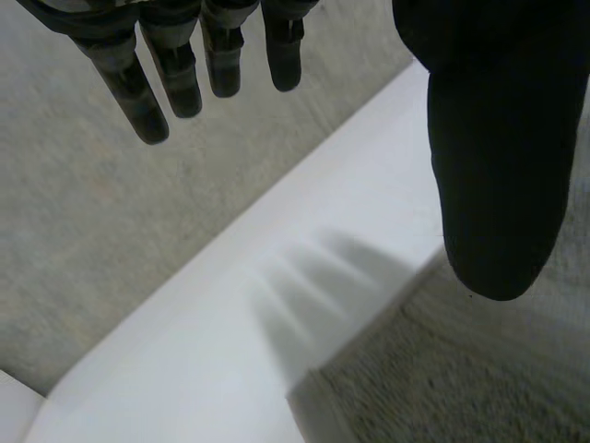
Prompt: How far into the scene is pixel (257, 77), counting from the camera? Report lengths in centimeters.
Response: 54.4 centimeters

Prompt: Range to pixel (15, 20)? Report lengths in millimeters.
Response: 431 millimeters

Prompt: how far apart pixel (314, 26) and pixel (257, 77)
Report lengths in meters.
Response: 0.121 meters

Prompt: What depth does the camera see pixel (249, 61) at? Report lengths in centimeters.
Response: 53.5 centimeters

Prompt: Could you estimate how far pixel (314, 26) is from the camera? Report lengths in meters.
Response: 0.555 meters

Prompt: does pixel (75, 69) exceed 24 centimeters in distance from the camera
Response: Yes

